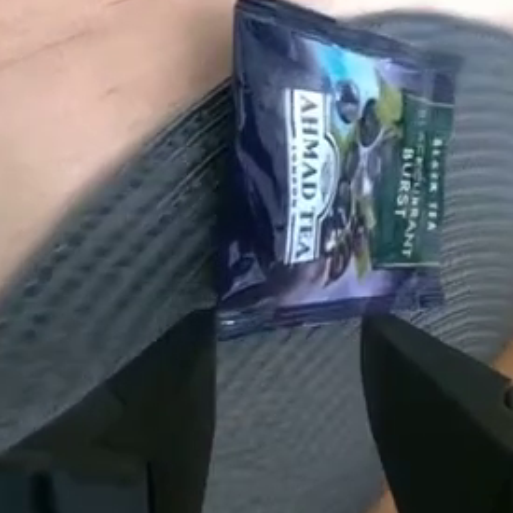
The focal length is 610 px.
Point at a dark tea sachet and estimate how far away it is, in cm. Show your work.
Location: (346, 96)
Edge pixels: (326, 320), (348, 26)
Apparent size = √((348 - 326)² + (320 - 26)²) = 295 px
Physical size ≈ 6.1 cm
Depth = focal length × physical size / apparent size = 610 × 6.1 / 295 = 12.6 cm
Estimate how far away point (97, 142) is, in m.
0.10
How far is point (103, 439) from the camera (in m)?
0.06
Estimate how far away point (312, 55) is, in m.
0.11
